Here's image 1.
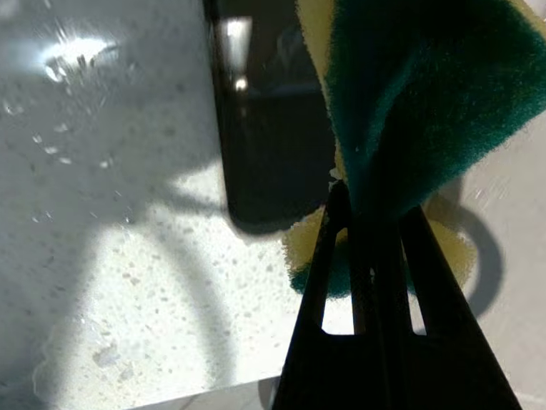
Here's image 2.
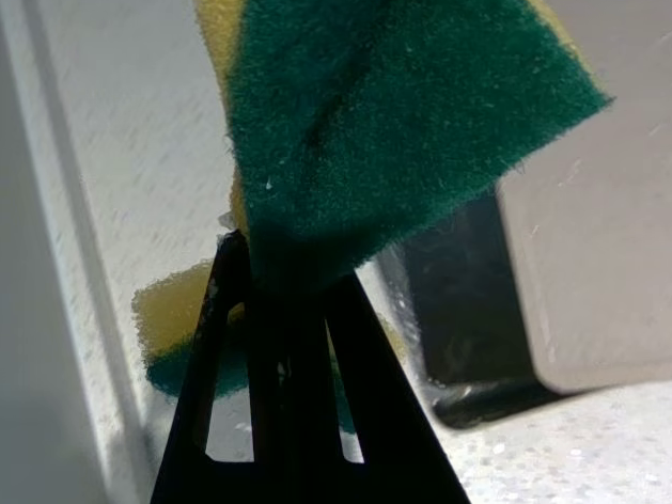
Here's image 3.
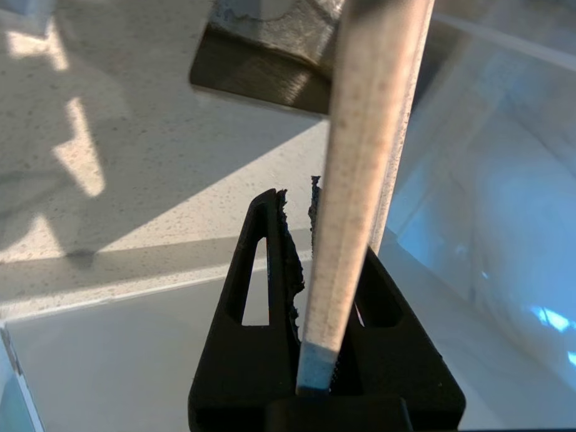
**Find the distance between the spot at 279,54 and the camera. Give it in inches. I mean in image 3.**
25 inches

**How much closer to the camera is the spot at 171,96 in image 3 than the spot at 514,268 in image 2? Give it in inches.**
5 inches

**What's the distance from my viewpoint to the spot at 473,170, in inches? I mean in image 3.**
26 inches

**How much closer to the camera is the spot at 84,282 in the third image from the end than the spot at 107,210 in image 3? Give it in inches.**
3 inches

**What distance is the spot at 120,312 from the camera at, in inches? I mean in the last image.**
13 inches

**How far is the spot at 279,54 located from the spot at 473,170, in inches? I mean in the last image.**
14 inches

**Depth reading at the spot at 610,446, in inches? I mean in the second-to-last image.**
15 inches

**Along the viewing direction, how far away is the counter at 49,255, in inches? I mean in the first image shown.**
9 inches

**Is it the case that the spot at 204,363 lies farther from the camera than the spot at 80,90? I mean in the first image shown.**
Yep

